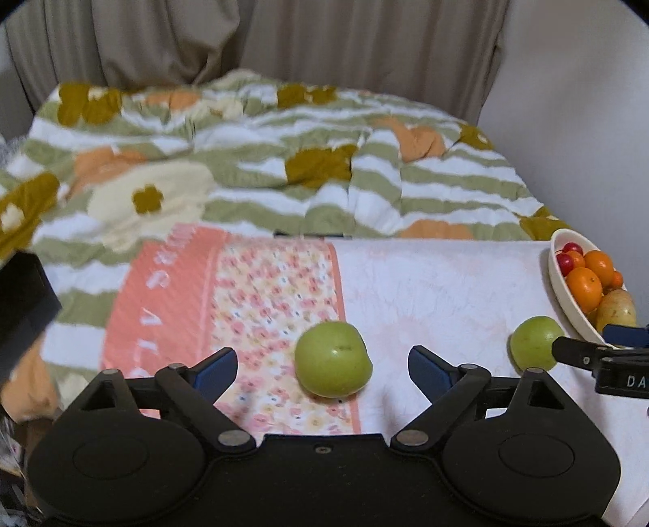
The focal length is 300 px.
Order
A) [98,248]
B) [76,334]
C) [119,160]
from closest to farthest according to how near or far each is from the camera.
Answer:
1. [76,334]
2. [98,248]
3. [119,160]

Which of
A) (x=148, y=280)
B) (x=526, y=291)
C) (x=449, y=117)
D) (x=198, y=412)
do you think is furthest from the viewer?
(x=449, y=117)

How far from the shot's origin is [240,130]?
2.231 feet

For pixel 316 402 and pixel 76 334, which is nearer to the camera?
pixel 316 402

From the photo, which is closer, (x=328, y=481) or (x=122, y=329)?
(x=328, y=481)

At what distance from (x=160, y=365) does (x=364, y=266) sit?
0.197 metres

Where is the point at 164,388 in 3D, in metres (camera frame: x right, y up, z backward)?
(-0.051, -0.033, -0.083)

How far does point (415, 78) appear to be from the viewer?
1.113 meters

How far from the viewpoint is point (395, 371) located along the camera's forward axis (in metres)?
0.227

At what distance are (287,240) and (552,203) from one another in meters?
1.032

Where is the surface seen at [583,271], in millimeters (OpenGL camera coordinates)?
(315, 15, -267)

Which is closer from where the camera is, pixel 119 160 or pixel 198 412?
pixel 198 412

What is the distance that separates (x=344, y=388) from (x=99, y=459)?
0.524ft

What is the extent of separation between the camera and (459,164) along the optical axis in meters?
0.789

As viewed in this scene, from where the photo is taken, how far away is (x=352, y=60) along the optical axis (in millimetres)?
1021

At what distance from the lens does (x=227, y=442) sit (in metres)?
0.060

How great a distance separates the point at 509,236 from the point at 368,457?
0.640m

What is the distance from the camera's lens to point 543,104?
0.747m

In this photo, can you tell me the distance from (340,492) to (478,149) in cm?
110.0

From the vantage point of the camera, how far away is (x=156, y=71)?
0.819m

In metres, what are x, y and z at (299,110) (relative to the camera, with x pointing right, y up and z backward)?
(-0.075, 0.540, -0.840)

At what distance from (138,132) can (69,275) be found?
0.430m

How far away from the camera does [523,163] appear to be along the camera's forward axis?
36.86 inches
